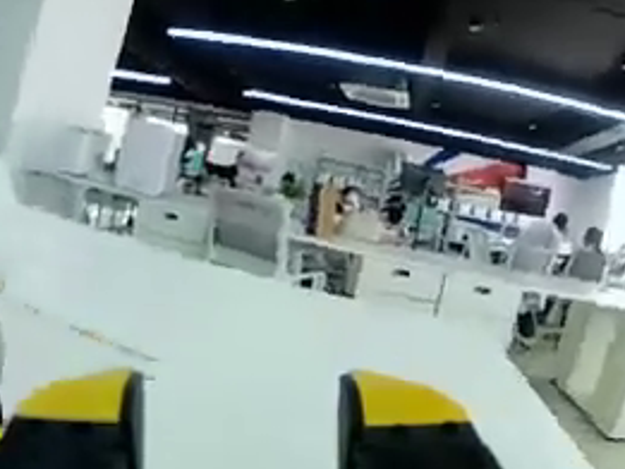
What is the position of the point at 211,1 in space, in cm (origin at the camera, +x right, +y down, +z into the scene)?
(-75.6, -180.8, 356.0)

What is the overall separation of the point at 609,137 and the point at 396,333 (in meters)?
4.646

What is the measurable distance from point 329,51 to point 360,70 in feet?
1.036

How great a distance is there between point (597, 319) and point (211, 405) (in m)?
2.599

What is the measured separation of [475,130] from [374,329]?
157.61 inches

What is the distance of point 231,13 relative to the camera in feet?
12.247

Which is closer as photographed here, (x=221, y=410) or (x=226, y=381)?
(x=221, y=410)

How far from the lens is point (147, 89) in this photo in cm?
411.3

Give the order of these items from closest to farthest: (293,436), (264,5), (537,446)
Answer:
(537,446), (293,436), (264,5)

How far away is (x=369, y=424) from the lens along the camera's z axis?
90 millimetres

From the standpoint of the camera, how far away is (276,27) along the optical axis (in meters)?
3.926

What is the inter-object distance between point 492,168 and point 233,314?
157.28 inches

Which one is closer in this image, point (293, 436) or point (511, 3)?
point (293, 436)

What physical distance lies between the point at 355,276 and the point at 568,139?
330.2 centimetres

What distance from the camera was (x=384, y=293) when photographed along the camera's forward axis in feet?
7.873

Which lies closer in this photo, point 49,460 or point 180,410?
point 49,460

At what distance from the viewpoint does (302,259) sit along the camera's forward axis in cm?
243.4

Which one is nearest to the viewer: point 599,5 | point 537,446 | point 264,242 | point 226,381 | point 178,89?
point 537,446

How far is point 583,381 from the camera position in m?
2.443

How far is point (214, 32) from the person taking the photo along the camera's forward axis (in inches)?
160.79

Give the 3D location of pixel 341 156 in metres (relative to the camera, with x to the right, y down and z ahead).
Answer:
(0.241, -0.635, 4.120)

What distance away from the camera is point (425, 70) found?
419.6cm

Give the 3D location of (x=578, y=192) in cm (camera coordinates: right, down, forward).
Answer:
(260.8, -31.3, 443.7)
